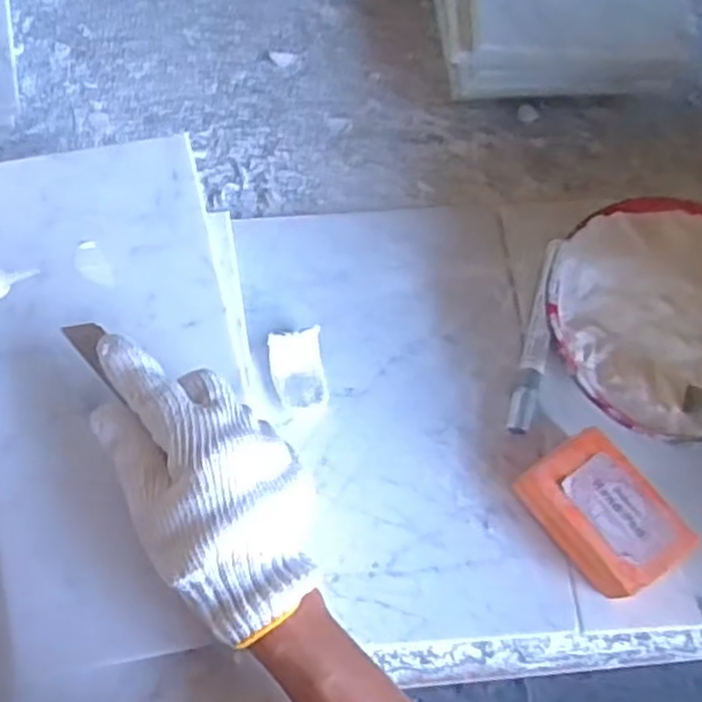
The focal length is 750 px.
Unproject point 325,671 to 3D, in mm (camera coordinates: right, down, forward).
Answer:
(-12, 146, 333)

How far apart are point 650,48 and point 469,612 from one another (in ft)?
1.402

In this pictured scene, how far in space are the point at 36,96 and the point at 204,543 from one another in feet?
1.344

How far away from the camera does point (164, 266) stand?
1.452 ft

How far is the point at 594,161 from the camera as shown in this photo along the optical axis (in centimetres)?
66.3

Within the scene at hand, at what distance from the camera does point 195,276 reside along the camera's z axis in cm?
44.6

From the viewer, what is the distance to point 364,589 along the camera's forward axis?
0.486 metres

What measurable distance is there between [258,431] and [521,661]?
0.261m

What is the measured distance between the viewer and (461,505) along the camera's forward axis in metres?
0.515

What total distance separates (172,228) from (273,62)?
9.39 inches

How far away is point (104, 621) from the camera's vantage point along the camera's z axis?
36.3cm

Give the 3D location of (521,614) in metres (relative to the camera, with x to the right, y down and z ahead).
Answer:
(0.104, 0.172, 0.507)

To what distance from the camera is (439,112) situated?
0.648 metres

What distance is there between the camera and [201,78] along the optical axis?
0.610m

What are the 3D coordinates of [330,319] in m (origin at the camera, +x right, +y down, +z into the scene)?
(-0.019, -0.019, 0.543)

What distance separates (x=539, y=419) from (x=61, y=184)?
1.145ft

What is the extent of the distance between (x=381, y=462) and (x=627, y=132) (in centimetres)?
34.5

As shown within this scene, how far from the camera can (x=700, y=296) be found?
55.4 cm
